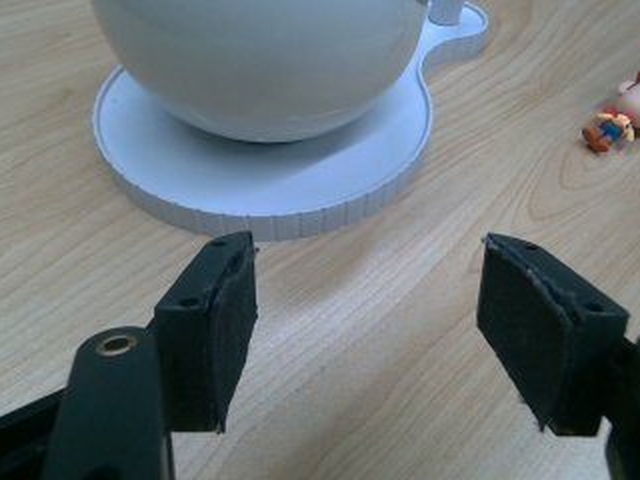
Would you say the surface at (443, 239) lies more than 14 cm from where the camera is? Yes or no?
yes
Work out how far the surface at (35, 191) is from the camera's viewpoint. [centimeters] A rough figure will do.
I'd estimate 20 cm.
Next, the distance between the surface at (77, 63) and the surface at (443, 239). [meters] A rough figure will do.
Around 0.23 m.
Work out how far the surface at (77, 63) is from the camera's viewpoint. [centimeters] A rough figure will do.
Maybe 26 cm.
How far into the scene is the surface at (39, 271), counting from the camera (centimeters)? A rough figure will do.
Roughly 17 cm from the viewpoint.
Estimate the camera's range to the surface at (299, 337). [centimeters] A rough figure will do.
Around 16 cm.
